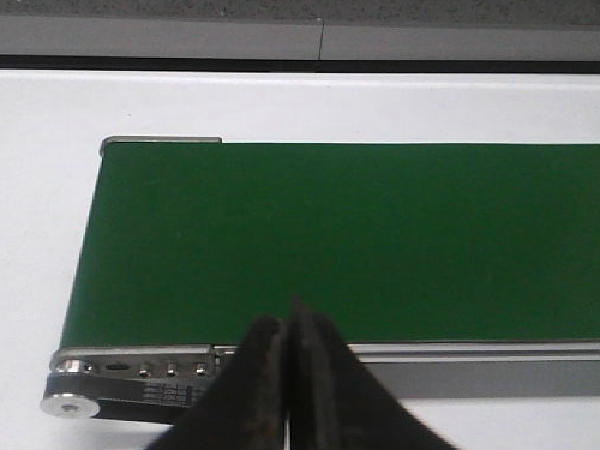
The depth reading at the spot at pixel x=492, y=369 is 37.3 centimeters.
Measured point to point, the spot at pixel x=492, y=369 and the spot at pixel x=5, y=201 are 36.1 centimeters apart.
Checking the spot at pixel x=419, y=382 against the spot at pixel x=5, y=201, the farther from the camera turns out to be the spot at pixel x=5, y=201.
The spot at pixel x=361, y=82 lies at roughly 56.1 centimeters from the camera.
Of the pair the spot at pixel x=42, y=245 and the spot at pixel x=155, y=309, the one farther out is the spot at pixel x=42, y=245.
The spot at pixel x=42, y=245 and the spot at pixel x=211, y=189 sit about 13.9 centimeters from each other.
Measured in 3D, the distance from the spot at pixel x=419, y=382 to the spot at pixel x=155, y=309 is 16.1 centimeters.
